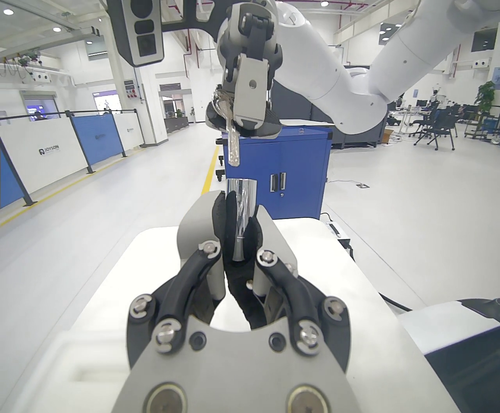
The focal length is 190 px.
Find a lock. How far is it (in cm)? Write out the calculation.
Location: (240, 211)
Edge pixels: (241, 178), (241, 258)
Apparent size = 258 - 178 = 80 px
Physical size ≈ 4.5 cm
Distance = focal length × physical size / apparent size = 190 × 4.5 / 80 = 10.7 cm
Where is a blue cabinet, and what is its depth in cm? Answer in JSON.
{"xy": [296, 172], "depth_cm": 112.0}
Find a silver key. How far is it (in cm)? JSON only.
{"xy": [234, 143], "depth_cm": 12.9}
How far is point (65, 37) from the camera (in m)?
3.80
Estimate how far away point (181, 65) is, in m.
6.01
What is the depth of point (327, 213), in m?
1.88
